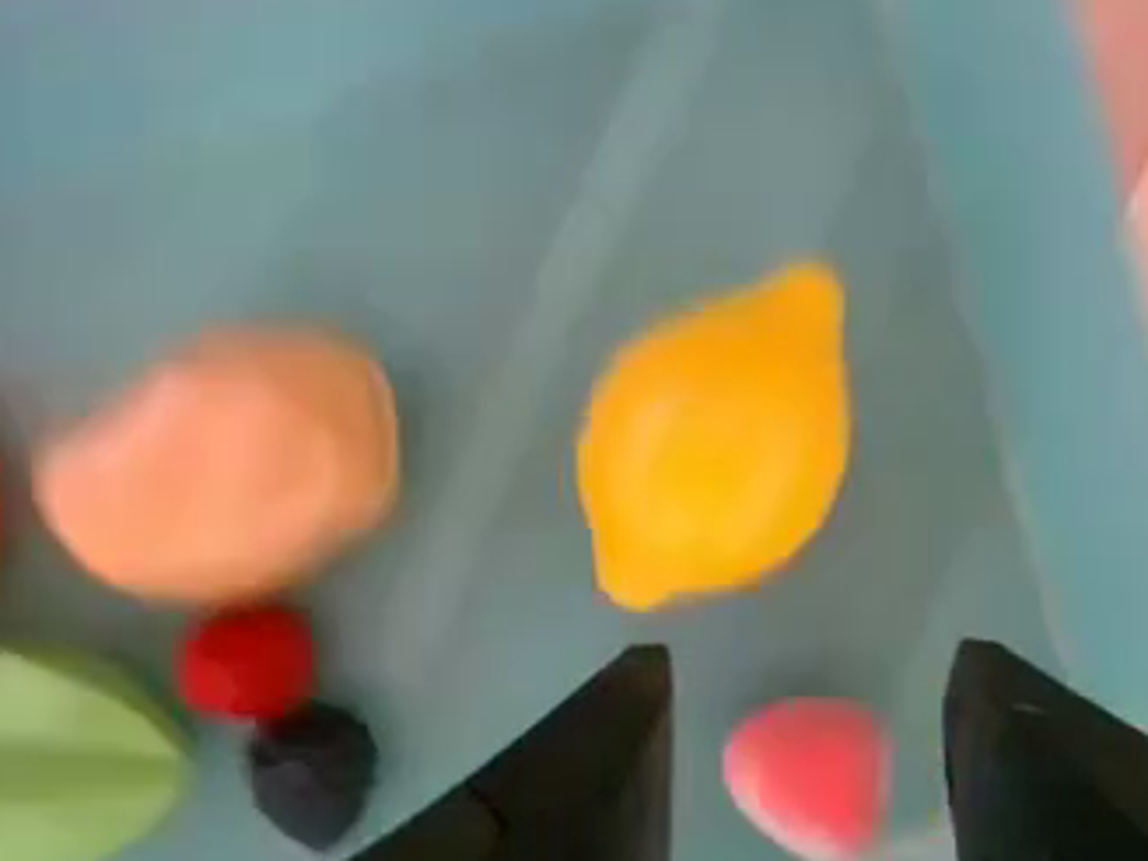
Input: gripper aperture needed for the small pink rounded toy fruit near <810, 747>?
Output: About 1.2 inches
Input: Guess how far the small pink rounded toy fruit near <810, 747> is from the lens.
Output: About 8.0 inches
